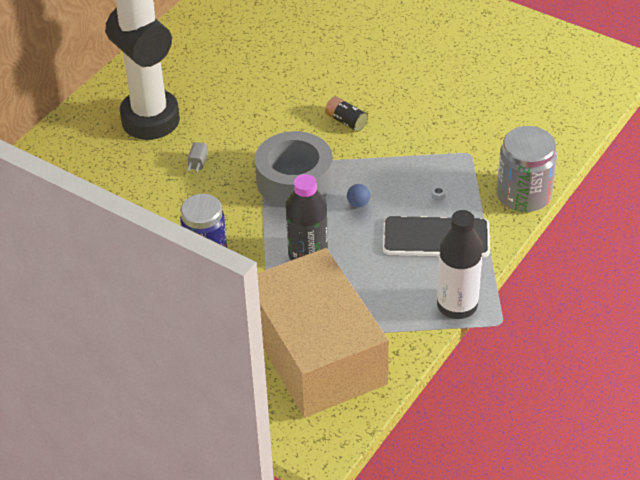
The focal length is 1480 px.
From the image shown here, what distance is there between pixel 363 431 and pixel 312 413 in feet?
0.232

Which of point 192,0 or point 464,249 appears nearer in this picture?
point 464,249

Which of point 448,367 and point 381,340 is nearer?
point 381,340

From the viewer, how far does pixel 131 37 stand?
2.149 metres

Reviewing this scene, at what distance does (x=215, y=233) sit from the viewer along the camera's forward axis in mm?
2027

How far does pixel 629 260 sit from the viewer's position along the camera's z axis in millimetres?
3085

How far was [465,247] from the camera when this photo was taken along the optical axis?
1.929 metres

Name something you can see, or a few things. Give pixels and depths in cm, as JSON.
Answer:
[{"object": "bottle", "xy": [306, 218], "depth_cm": 202.2}]

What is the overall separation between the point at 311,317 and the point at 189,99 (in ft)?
1.908

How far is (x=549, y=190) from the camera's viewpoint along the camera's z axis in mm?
2142

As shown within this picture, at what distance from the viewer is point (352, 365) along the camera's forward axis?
1.880 meters

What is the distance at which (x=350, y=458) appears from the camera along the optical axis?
1867mm

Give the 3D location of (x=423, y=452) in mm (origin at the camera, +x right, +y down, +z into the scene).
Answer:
(193, 396, 2762)

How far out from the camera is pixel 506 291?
3.033 m

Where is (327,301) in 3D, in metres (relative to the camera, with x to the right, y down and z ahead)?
(0.010, 0.080, 1.926)

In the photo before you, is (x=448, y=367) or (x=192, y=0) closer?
(x=192, y=0)

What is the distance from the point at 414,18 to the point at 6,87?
69.5 cm

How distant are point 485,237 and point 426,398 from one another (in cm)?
79.8
